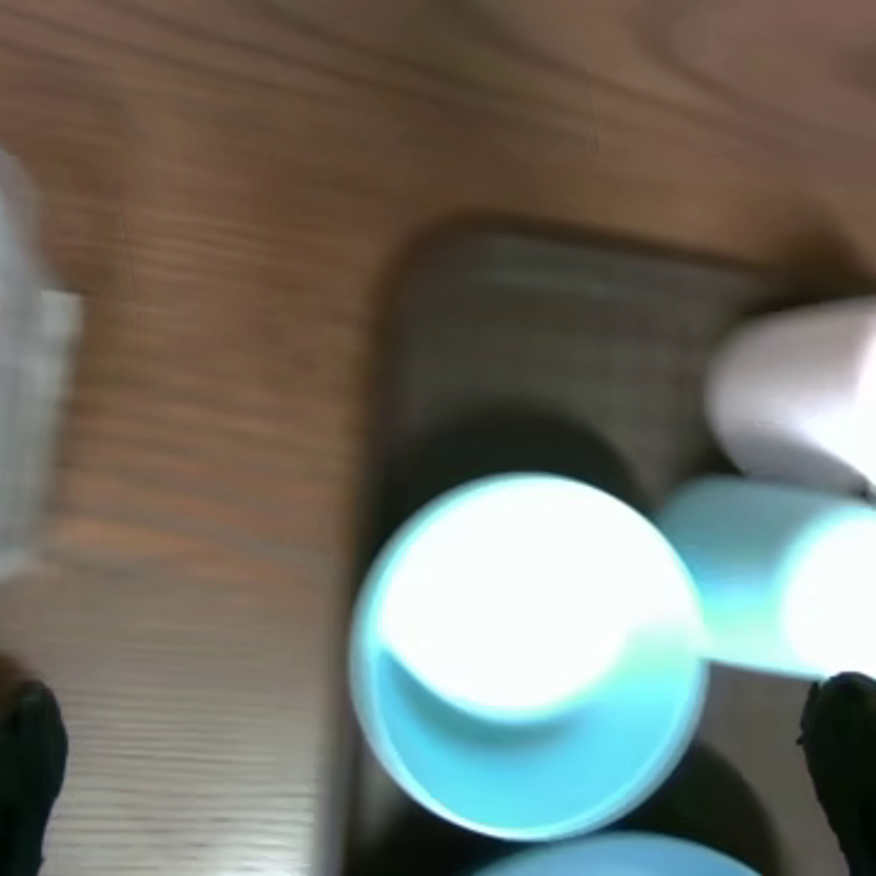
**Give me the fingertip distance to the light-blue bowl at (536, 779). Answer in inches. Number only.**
8.4

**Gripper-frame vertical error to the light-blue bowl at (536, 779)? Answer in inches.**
down by 6.5

